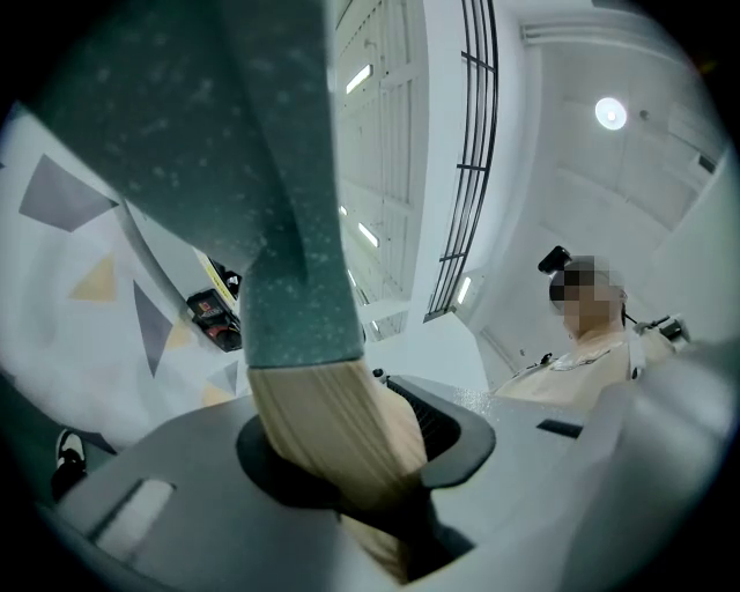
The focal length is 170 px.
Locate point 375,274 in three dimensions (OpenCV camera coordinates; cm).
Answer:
(15.5, -54.4, 479.1)

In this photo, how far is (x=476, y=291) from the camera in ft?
14.30

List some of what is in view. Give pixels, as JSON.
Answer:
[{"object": "wooden handle", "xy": [337, 428]}]

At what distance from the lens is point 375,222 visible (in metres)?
3.89

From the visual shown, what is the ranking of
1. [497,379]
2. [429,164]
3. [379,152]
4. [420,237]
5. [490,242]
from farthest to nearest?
1. [497,379]
2. [490,242]
3. [379,152]
4. [420,237]
5. [429,164]

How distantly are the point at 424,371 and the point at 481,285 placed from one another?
2.83 m

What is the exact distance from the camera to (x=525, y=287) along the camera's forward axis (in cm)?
337.2

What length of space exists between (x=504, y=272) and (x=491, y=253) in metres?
0.61

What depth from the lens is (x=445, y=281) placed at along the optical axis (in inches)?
128.36

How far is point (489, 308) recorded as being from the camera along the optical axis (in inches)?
178.02

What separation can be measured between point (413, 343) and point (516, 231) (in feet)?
10.63

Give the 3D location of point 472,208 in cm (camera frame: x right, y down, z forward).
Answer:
(162.2, -135.4, 236.4)

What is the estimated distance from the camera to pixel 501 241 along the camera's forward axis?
10.492ft

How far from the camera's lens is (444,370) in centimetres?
292.3

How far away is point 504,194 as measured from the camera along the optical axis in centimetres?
250.4

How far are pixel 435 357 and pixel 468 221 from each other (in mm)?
2506

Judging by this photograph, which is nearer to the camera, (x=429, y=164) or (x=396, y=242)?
(x=429, y=164)

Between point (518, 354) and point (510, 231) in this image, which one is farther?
point (518, 354)
